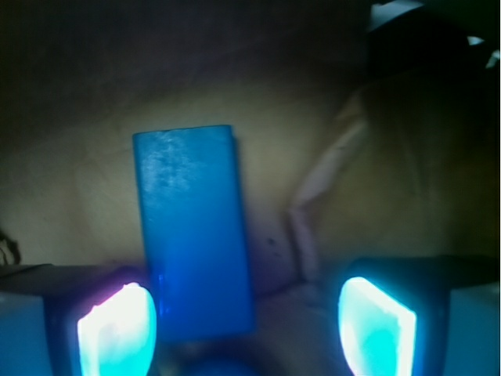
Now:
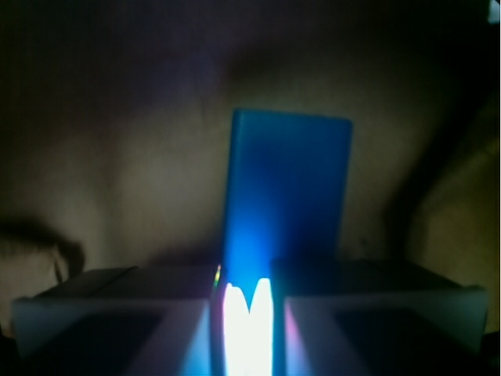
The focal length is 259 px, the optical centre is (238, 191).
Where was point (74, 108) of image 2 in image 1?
[13, 121]
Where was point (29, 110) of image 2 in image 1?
out of view
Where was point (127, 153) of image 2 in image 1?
[54, 158]
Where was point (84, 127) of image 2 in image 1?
[19, 137]
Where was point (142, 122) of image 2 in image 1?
[67, 131]
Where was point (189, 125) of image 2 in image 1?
[107, 133]
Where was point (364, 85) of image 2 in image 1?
[266, 94]
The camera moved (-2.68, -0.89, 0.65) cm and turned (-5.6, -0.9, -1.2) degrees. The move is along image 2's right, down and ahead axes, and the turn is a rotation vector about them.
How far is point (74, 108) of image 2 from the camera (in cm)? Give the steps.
In image 1: (13, 121)
Lens distortion: too large to triangulate
Estimated depth ≈ 7.3 cm
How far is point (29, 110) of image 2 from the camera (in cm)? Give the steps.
In image 1: out of view, so can't triangulate
Estimated depth ≈ 7.2 cm
